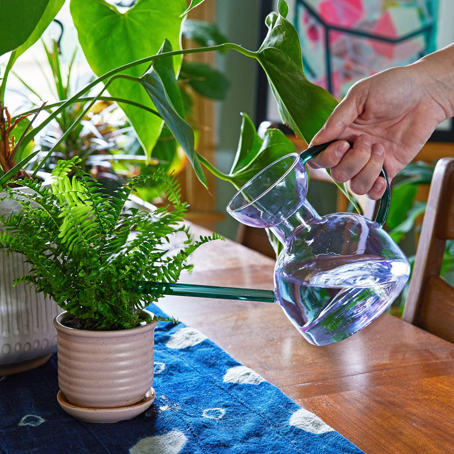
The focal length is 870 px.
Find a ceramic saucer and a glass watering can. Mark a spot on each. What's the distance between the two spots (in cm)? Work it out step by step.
Ceramic saucer: at (106, 411), depth: about 87.1 cm
Glass watering can: at (314, 256), depth: about 85.8 cm
Gap in the image plane: about 26.0 cm
Depth gap = 87.1 - 85.8 = 1.3 cm
Distance = sqrt(gap in the image plane^2 + depth gap^2) = sqrt(26.0^2 + 1.3^2) = 26.0 cm
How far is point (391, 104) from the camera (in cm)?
115.8
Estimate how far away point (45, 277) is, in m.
0.88
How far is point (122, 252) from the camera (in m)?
0.84
